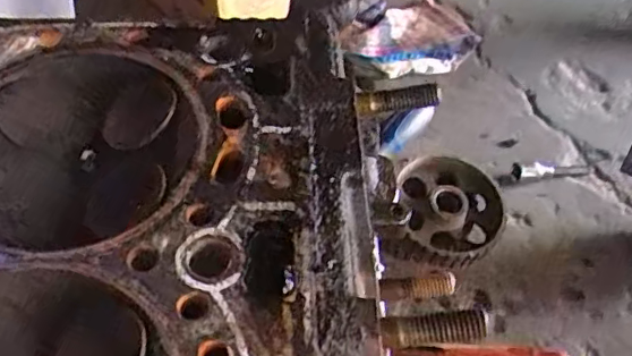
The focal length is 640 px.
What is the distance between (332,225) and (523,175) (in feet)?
1.515

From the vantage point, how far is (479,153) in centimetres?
62.4

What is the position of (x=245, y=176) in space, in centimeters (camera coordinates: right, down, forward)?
(-1.9, 0.0, 17.1)

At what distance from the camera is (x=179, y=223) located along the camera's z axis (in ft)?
0.530

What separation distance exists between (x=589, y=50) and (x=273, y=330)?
64.3cm

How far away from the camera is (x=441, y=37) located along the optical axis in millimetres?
692

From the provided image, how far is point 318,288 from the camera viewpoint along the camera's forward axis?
0.153m

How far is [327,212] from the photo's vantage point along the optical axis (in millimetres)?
166

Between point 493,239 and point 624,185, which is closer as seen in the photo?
point 493,239

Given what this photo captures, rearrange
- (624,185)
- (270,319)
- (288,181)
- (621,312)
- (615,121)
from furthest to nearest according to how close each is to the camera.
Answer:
(615,121) → (624,185) → (621,312) → (288,181) → (270,319)

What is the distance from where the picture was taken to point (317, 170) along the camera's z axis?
17.4cm

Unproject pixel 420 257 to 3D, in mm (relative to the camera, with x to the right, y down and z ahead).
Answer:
(85, 65, 516)

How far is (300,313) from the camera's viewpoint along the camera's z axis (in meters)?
0.149

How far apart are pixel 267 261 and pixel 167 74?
0.071m

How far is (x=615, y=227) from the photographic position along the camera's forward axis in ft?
1.825

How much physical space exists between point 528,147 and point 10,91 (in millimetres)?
514

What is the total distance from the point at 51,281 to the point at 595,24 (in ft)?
2.215

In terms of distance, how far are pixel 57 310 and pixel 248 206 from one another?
5.2 centimetres

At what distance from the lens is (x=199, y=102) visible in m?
0.185

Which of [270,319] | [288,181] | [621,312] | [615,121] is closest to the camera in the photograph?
[270,319]

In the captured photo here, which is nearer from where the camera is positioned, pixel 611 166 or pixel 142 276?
pixel 142 276

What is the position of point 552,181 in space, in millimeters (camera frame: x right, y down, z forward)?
(218, 4, 586)

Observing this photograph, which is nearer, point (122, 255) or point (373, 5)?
point (122, 255)
